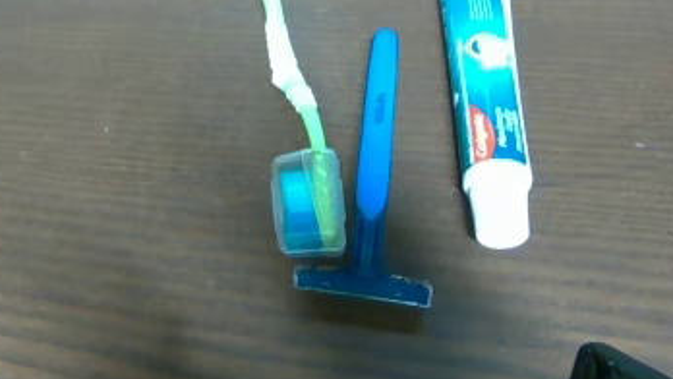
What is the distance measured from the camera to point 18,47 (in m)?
0.252

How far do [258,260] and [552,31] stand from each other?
0.515 ft

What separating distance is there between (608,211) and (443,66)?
81 millimetres

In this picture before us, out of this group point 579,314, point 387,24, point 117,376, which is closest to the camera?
point 117,376

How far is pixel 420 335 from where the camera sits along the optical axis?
0.661 ft

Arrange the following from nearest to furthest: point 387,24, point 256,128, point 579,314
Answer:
point 579,314 → point 256,128 → point 387,24

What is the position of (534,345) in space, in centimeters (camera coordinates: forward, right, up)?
(20.2, 5.9, -4.7)

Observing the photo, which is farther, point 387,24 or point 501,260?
point 387,24

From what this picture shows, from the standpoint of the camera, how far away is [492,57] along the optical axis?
0.236m

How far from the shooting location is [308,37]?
0.262 m

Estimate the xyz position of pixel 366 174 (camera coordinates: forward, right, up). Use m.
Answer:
(0.219, 0.010, 0.005)

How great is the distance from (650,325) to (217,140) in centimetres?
15.5

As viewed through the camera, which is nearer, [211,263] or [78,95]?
[211,263]

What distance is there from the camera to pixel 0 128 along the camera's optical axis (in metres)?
0.230

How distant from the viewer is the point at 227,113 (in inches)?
9.45

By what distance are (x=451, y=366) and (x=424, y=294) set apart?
0.022 meters

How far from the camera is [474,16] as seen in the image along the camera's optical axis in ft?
0.819

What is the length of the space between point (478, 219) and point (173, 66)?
0.437ft

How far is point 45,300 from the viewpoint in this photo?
0.198m

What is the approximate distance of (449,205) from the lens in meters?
0.225

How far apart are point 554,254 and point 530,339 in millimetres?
31

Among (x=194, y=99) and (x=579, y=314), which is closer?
(x=579, y=314)

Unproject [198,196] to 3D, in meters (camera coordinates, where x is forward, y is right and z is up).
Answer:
(0.221, -0.050, -0.002)
